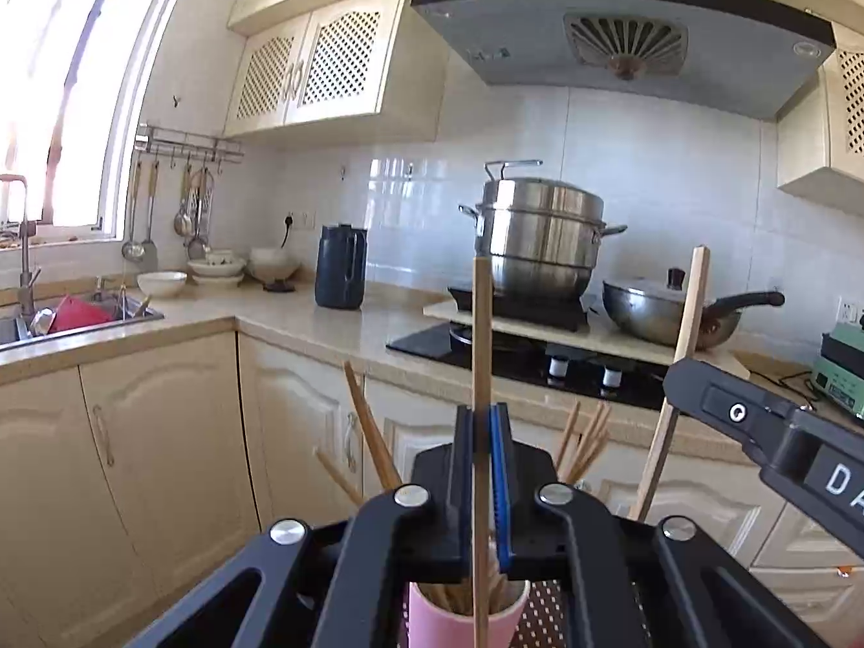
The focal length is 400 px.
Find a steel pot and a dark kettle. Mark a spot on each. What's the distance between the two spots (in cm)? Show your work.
Steel pot: pixel (542, 229), depth ≈ 77.4 cm
Dark kettle: pixel (341, 246), depth ≈ 102.7 cm
Gap across the image ≈ 49.7 cm
Depth gap = 102.7 - 77.4 = 25.3 cm
Distance = sqrt(gap across the image^2 + depth gap^2) = sqrt(49.7^2 + 25.3^2) = 55.8 cm
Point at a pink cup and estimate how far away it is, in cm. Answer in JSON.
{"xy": [438, 635], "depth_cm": 19.8}
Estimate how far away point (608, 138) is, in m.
1.038
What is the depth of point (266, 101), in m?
1.081
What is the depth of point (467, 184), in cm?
121.8
